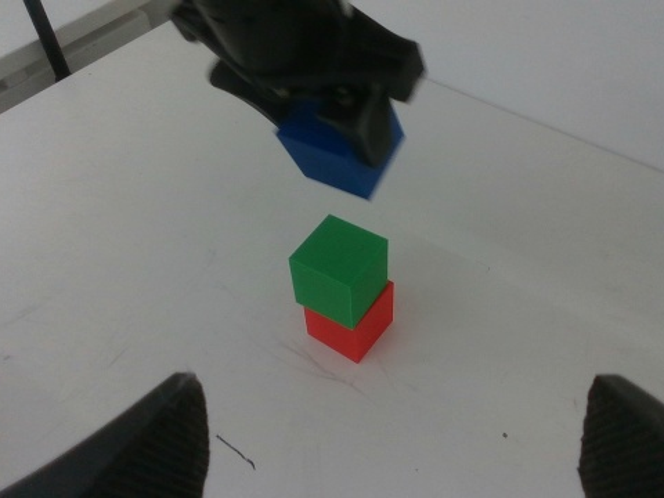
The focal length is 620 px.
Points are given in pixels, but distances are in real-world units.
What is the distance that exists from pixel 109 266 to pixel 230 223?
11.4cm

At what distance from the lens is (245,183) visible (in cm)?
64.1

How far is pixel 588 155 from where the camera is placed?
2.109 ft

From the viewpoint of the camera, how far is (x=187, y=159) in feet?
2.197

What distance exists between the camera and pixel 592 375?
0.482 meters

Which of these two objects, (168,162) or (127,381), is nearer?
(127,381)

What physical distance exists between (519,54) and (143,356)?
18.30 inches

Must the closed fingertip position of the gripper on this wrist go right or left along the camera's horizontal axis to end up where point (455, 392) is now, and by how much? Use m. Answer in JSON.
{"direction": "right", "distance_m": 0.081}

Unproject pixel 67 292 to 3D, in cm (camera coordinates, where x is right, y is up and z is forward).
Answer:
(-23.1, -3.8, 56.3)

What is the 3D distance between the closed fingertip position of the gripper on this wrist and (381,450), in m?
0.351

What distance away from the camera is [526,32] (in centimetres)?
61.6

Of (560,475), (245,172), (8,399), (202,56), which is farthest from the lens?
(202,56)

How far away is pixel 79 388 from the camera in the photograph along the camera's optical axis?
500 millimetres

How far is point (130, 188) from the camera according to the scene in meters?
0.644

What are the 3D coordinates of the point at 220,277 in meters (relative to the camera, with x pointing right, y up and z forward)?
(-0.098, -0.025, 0.560)

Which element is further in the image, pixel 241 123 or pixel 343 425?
pixel 241 123

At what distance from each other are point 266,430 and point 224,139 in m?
0.345

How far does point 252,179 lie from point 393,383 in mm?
271

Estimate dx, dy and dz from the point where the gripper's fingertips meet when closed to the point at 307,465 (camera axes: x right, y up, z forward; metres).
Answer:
(-0.030, -0.122, 0.328)

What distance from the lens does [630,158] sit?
634mm

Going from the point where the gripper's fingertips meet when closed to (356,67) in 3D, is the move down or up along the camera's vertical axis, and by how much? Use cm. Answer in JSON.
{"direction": "up", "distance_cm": 11.2}

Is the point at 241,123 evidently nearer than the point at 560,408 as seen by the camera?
No

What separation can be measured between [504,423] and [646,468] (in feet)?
1.239

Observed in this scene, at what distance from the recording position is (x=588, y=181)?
617 millimetres

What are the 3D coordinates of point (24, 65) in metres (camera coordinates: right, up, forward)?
(-0.390, 0.233, 0.819)

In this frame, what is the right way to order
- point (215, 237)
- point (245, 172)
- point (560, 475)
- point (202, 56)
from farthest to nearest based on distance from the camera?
point (202, 56) → point (245, 172) → point (215, 237) → point (560, 475)

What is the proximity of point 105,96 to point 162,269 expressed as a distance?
0.291 meters
